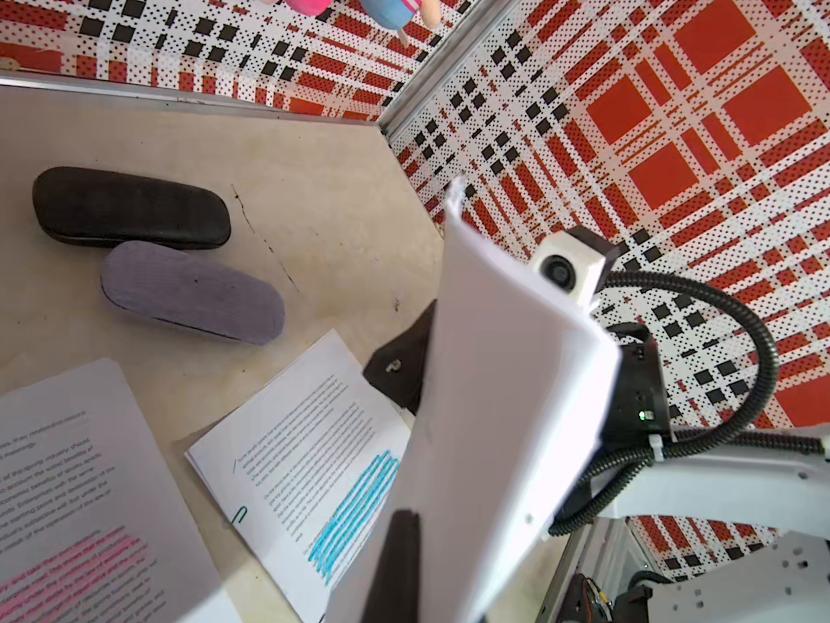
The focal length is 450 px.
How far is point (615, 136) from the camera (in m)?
0.700
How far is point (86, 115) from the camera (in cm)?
45.2
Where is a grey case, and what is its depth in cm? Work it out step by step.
Location: (164, 284)
Edge pixels: (185, 327), (202, 257)
Size in the image = √((202 - 185)² + (327 - 257)²) = 72 px
Physical size ≈ 6.1 cm
Depth = focal length × physical size / size in the image = 450 × 6.1 / 72 = 38.1 cm
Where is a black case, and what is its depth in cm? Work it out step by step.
Location: (97, 208)
Edge pixels: (128, 240), (134, 175)
Size in the image = √((134 - 128)² + (240 - 175)²) = 65 px
Physical size ≈ 5.9 cm
Depth = focal length × physical size / size in the image = 450 × 5.9 / 65 = 40.8 cm
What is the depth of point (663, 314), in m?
0.707
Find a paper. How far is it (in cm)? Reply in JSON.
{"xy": [298, 462], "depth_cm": 43.3}
